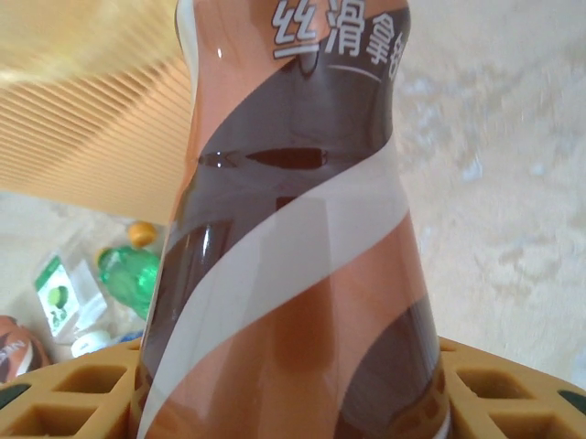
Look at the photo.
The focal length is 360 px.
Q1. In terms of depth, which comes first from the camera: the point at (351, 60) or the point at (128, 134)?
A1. That would be the point at (351, 60).

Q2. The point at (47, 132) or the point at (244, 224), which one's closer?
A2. the point at (244, 224)

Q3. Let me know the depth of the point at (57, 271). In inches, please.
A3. 18.0 in, roughly.

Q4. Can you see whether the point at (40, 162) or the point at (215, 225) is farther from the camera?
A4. The point at (40, 162), by depth.

